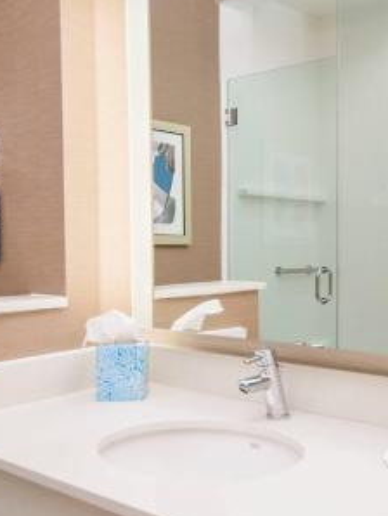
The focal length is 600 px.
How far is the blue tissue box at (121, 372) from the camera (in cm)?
145.0
